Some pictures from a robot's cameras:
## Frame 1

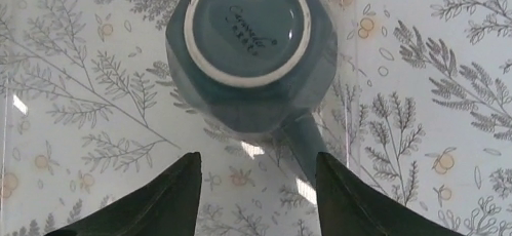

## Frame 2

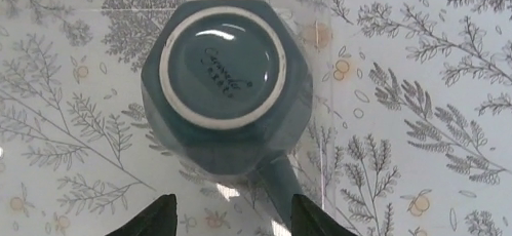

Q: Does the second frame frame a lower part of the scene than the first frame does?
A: no
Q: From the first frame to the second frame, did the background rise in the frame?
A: no
